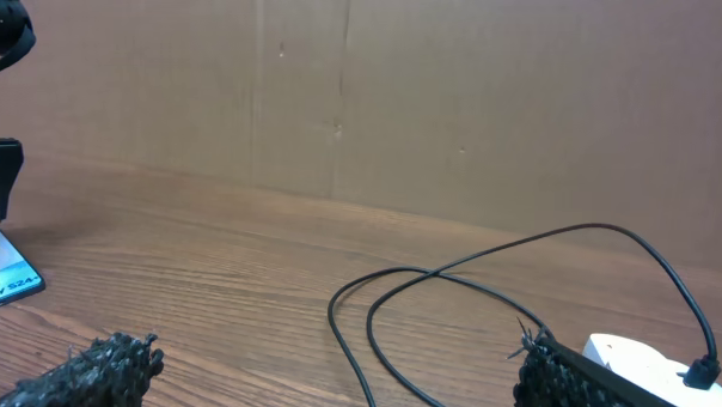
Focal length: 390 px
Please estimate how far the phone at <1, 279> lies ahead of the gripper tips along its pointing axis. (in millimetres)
Something like 250 millimetres.
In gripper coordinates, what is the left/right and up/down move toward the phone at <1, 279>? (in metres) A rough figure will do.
It's 0.34 metres to the left and 0.15 metres down in the gripper's frame.
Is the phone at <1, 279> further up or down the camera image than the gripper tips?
The phone at <1, 279> is further up in the camera image.
